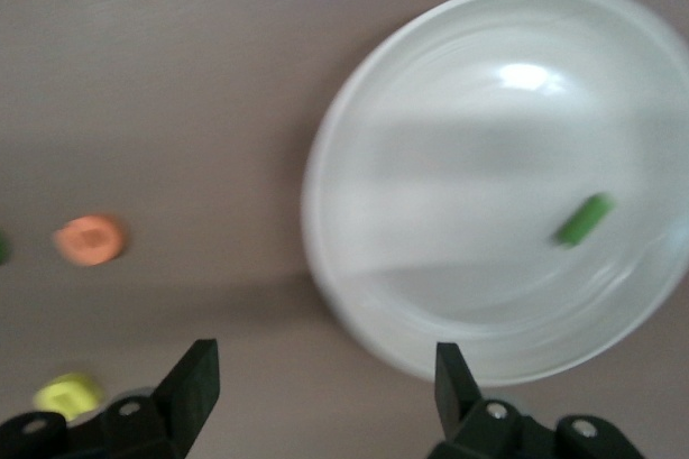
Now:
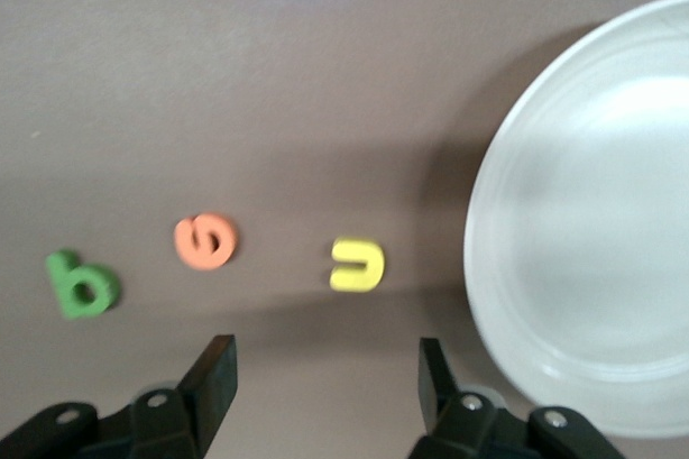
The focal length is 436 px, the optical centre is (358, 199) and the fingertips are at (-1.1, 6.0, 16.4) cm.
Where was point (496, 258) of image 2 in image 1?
[351, 241]
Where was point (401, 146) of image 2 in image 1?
[257, 132]
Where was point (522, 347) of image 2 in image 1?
[391, 320]
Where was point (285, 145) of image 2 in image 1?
[154, 135]
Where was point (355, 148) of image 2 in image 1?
[216, 136]
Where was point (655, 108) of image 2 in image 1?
[498, 89]
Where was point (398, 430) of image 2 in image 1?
[283, 400]
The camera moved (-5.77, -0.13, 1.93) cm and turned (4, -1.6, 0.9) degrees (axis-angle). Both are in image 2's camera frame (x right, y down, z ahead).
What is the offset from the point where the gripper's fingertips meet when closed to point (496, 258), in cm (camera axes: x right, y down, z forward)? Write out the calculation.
Same point in image 1: (351, 241)
Lens distortion: small
Without the rotation = (351, 241) rotated by (-4, 1.6, -0.9) degrees = (364, 272)
Shift in x = 364 - 496 = -132 px
Pixels from centre = 364 - 358 = 6 px
Depth = (focal length · move right - pixels from centre · move ahead) / shift = (436 · (-5.77) - 6 · 1.93) / (-132) = (-2515.72 - 11.58) / (-132) = -2527.3 / (-132) = 19.1 cm
Right of the camera = (x - centre x) · depth / focal length = (496 - 358) · 19.1 / 436 = 6.0 cm
Down from the camera = (y - centre y) · depth / focal length = (258 - 199) · 19.1 / 436 = 2.6 cm
From the fingertips = (right, down, depth) - fingertips = (6.0, 2.6, 19.1) - (-1.1, 6.0, 16.4) = (7.1, -3.4, 2.7) cm
Between the fingers? no
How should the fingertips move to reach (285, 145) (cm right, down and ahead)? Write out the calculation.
Same point in image 1: (154, 135)
Lens distortion: small
Without the rotation = (154, 135) rotated by (-4, 1.6, -0.9) degrees = (169, 169)
Shift in x = 169 - 285 = -116 px
Pixels from centre = 169 - 358 = -189 px
Depth = (focal length · move right - pixels from centre · move ahead) / shift = (436 · (-5.77) - (-189) · 1.93) / (-116) = (-2515.72 - (-364.77)) / (-116) = -2150.95 / (-116) = 18.5 cm
Right of the camera = (x - centre x) · depth / focal length = (285 - 358) · 18.5 / 436 = -3.1 cm
Down from the camera = (y - centre y) · depth / focal length = (145 - 199) · 18.5 / 436 = -2.3 cm
From the fingertips = (right, down, depth) - fingertips = (-3.1, -2.3, 18.5) - (-1.1, 6.0, 16.4) = (-2.0, -8.3, 2.1) cm
Between the fingers? no
